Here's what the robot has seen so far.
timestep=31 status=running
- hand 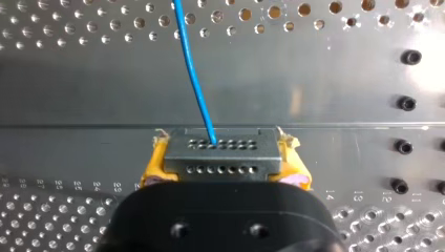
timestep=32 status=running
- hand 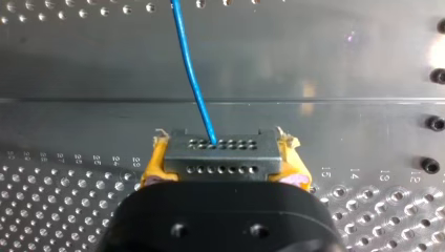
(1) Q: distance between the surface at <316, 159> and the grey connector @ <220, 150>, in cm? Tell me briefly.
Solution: 13.3 centimetres
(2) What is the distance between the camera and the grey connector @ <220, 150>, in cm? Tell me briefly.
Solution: It's roughly 12.6 centimetres from the lens.
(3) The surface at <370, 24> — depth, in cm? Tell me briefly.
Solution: The camera is 20.2 centimetres from the surface at <370, 24>.
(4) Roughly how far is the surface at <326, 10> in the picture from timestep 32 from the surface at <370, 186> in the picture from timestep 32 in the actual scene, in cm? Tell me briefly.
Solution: ~12.8 centimetres
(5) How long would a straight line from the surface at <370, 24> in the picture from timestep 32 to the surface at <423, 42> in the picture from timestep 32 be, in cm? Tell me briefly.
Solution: About 3.4 centimetres.
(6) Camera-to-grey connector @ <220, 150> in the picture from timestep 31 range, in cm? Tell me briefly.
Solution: Around 12.3 centimetres.
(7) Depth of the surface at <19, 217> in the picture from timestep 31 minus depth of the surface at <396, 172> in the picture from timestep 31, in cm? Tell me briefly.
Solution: Roughly 9.1 centimetres.
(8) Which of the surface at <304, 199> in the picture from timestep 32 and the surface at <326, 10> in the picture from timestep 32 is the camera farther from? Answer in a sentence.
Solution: The surface at <326, 10> in the picture from timestep 32 is further.
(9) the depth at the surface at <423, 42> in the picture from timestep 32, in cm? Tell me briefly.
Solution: It's about 19.7 centimetres away.
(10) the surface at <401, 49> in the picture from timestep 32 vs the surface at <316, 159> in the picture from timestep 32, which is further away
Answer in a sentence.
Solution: The surface at <316, 159> in the picture from timestep 32 lies farther out.
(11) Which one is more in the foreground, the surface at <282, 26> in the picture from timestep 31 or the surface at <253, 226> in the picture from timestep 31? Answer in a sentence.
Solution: The nearer one is the surface at <253, 226> in the picture from timestep 31.
